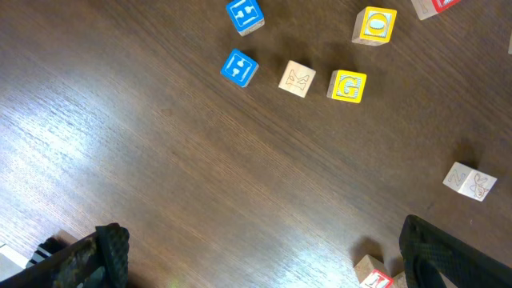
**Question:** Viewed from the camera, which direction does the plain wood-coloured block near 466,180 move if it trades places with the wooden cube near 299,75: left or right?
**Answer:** Left

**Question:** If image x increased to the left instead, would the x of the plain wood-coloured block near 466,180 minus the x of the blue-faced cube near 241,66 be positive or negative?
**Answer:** Negative

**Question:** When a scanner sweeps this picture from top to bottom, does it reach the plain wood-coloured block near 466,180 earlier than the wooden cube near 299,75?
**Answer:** No

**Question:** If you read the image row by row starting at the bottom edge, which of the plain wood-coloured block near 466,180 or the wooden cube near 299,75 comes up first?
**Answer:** The plain wood-coloured block

